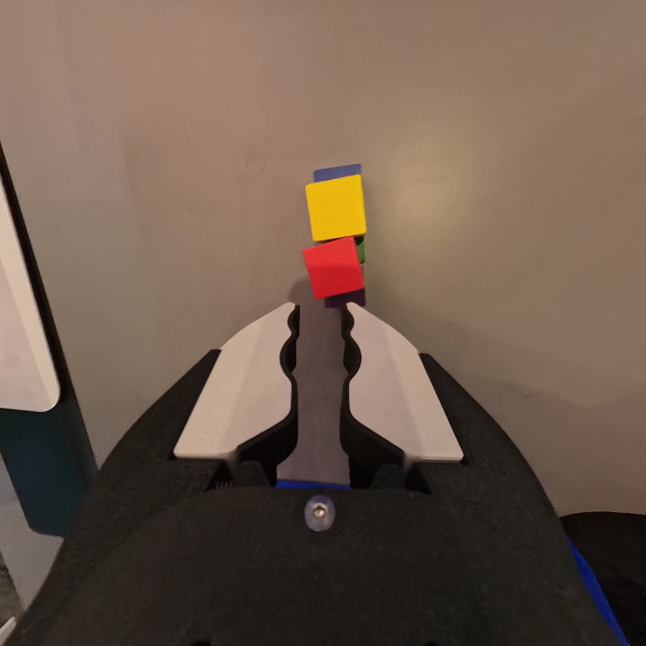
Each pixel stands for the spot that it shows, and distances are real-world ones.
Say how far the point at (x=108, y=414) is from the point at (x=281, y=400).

257 millimeters

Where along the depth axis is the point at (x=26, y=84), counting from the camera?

183 millimeters

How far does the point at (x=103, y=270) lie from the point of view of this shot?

209 millimeters

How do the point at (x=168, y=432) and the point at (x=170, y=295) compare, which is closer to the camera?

the point at (x=168, y=432)

